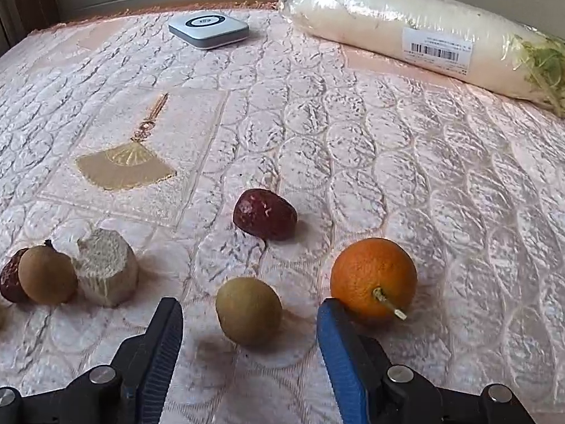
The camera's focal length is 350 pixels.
**Question:** If I poke the white radish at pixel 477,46 on its right side, will it slide toward the centre of the photo? Return JSON.
**Answer:** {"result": "yes"}

**Question:** Counting pixel columns from the left edge, does the white radish come after the middle column? Return JSON.
**Answer:** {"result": "yes"}

**Question:** If you scatter-plot the objects' pixel coordinates on matplotlib's default y-up axes without inverting them, which of the brown fruit at pixel 264,214 or the white radish is plotted higher? Return JSON.
**Answer:** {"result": "the brown fruit"}

**Question:** Suppose the photo is turned upside down. Does the brown fruit at pixel 264,214 end up nearer the bottom than the white radish? Return JSON.
**Answer:** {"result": "no"}

